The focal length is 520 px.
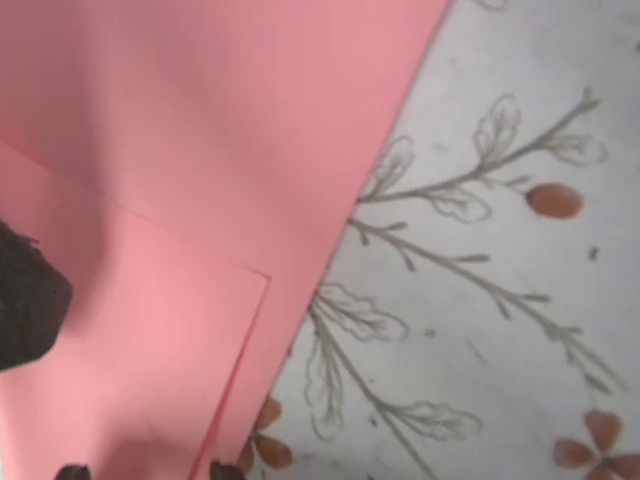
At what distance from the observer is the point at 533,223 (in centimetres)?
10.4

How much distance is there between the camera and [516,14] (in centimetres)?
10.6

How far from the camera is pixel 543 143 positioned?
0.105 metres

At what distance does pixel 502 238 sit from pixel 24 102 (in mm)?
100

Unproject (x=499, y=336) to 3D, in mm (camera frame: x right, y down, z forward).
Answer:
(28, 15, 103)

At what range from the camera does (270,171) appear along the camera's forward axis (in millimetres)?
104

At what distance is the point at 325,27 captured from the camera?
10.5cm

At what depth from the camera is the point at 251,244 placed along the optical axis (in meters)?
0.103

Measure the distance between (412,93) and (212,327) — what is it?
5.6cm

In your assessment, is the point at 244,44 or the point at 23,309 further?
the point at 244,44

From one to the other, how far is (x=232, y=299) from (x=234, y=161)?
2.6cm

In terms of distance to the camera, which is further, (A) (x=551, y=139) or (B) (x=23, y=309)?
(A) (x=551, y=139)

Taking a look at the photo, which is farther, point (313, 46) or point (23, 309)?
point (313, 46)

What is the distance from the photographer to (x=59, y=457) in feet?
0.327

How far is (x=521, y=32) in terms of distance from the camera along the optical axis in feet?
0.348

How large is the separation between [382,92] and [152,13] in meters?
0.050

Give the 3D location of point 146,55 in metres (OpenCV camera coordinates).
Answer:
(-0.037, -0.038, 0.105)

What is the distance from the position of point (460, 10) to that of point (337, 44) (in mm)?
22

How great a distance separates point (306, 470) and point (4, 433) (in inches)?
2.51

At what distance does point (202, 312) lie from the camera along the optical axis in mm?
102

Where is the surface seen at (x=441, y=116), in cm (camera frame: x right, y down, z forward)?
(2.0, -2.2, 10.5)
